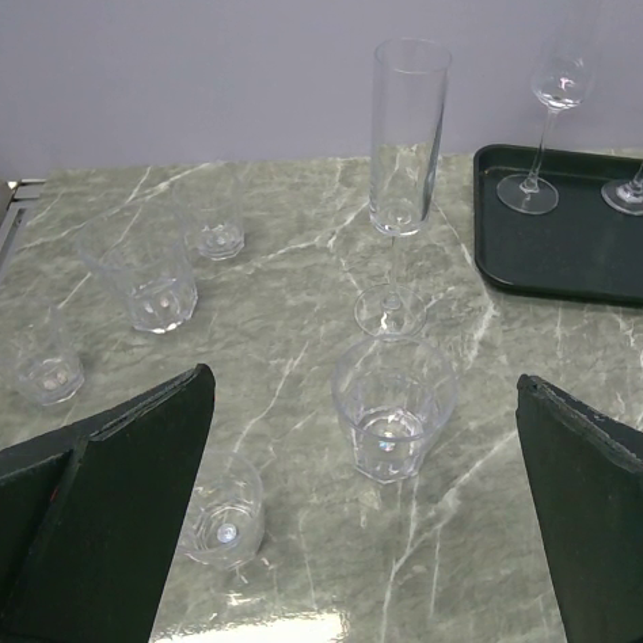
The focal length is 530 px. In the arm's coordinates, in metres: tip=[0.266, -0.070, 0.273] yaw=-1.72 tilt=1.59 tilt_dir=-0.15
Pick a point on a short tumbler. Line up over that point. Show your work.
Short tumbler: pixel (394, 381)
Going straight down, the gripper lands at: (351, 605)
Offset right in the picture ≈ 0.026 m
Offset up in the picture ≈ 0.174 m
Picture right, in the arm's axes = (cos(yaw), sin(yaw)) = (cos(-1.72), sin(-1.72)) = (-0.149, -0.989)
Picture up, in the arm's axes = (-sin(yaw), cos(yaw)) = (0.989, -0.149)
Move = offset right · picture right + offset up · picture up = 0.026 · (-0.149, -0.989) + 0.174 · (0.989, -0.149) = (0.168, -0.052) m
Goal = tip + move = (0.266, -0.070) + (0.168, -0.052) = (0.434, -0.122) m
Length of the move = √(0.168² + (-0.052)²) = 0.176 m
Lined up before moving (within 0.02 m)? 0.176 ≥ 0.02, so no
